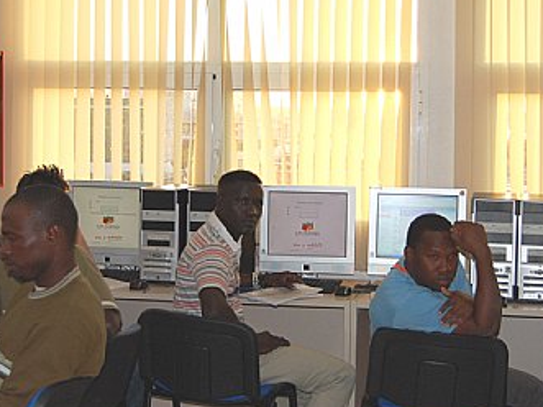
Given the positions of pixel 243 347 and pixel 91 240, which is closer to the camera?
pixel 243 347

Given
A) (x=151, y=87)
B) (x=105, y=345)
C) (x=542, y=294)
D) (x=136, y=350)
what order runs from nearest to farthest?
(x=105, y=345)
(x=136, y=350)
(x=542, y=294)
(x=151, y=87)

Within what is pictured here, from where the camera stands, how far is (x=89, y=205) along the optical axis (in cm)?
585

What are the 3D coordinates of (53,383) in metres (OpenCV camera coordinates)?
(-0.56, 0.46, 3.07)

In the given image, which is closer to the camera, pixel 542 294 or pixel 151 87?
pixel 542 294

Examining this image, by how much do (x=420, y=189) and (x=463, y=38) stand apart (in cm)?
101

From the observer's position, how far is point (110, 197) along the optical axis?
583cm

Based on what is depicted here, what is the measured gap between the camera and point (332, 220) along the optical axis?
5.71 m

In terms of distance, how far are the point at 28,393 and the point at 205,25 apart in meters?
3.62

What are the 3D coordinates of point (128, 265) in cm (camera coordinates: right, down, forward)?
(-69, 30, 580)

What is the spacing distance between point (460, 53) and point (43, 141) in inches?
90.9

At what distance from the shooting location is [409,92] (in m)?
6.19

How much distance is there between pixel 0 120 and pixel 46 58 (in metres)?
0.42

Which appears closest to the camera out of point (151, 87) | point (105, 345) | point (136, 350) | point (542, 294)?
point (105, 345)

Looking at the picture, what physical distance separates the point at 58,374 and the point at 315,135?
337 centimetres

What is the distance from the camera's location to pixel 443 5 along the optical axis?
243 inches

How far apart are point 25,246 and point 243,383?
142cm

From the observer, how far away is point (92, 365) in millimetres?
3241

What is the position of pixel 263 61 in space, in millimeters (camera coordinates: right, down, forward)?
(-43, -749, 6316)

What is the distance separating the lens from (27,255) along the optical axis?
323cm

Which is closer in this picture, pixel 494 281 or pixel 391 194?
pixel 494 281

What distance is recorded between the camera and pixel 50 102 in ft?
21.5

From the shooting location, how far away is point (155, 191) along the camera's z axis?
5.71 meters
